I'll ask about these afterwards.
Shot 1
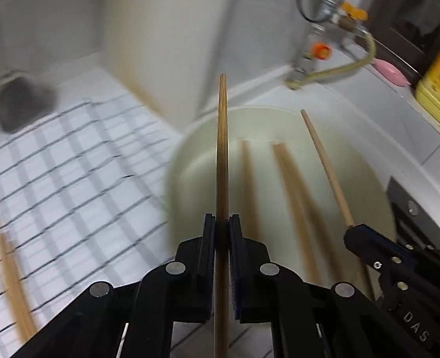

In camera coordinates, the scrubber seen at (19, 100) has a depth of 26 centimeters.
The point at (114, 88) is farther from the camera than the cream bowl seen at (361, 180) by 9 centimeters.
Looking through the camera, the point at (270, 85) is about 48 centimeters away.
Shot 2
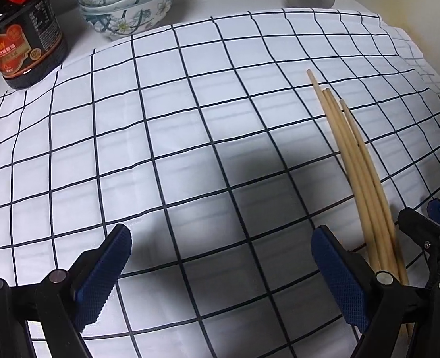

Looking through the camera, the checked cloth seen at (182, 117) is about 20 centimeters away.
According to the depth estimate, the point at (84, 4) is 18 centimeters from the camera.
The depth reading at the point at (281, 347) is 13 centimeters.
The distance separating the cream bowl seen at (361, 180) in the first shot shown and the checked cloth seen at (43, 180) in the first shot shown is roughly 45 centimeters.
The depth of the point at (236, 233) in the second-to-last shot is 10 centimeters.
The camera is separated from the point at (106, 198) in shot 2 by 17 centimeters.
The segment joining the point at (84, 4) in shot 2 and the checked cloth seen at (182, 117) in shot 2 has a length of 18 centimeters.
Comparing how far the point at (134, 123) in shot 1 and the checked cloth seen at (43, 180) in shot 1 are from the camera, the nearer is the checked cloth seen at (43, 180) in shot 1.
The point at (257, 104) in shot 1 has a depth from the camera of 46 centimeters.
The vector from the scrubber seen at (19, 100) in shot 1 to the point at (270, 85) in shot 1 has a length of 48 centimeters.
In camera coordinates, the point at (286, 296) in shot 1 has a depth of 7 centimeters.
